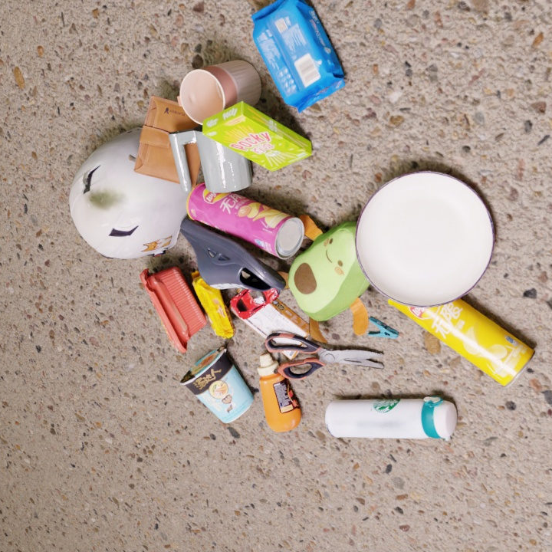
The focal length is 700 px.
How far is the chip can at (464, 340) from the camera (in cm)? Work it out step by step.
Edges: (389, 300), (509, 383)
Physical span across the line of sight ≈ 21.6 cm
Apparent span = √((509 - 389)² + (383 - 300)²) = 146 px
Distance from the camera = focal length × physical span / apparent span = 700 × 21.6 / 146 = 103.6 cm
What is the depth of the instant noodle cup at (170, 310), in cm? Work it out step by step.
Edges: (145, 269), (185, 351)
Physical span across the line of sight ≈ 17.2 cm
Apparent span = √((185 - 145)² + (351 - 269)²) = 91 px
Distance from the camera = focal length × physical span / apparent span = 700 × 17.2 / 91 = 132.3 cm
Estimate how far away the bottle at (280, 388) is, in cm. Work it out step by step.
Edges: (269, 353), (284, 432)
Physical span across the line of sight ≈ 15.1 cm
Apparent span = √((284 - 269)² + (432 - 353)²) = 80 px
Distance from the camera = focal length × physical span / apparent span = 700 × 15.1 / 80 = 132.1 cm
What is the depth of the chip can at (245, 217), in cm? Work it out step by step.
Edges: (187, 197), (301, 243)
Physical span across the line of sight ≈ 20.3 cm
Apparent span = √((301 - 187)² + (243 - 197)²) = 123 px
Distance from the camera = focal length × physical span / apparent span = 700 × 20.3 / 123 = 115.5 cm
